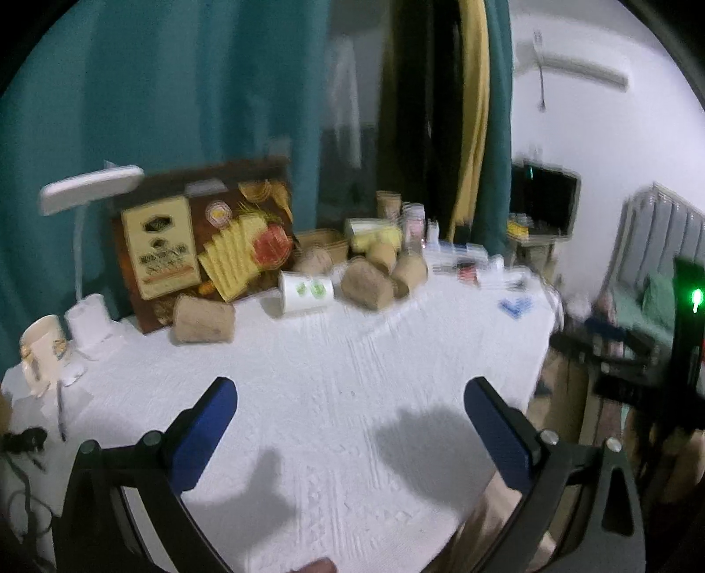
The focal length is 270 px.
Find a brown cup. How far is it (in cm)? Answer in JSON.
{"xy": [410, 273], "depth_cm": 50.1}
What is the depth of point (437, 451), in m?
0.244
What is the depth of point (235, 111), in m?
0.432
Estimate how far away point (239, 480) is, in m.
0.203
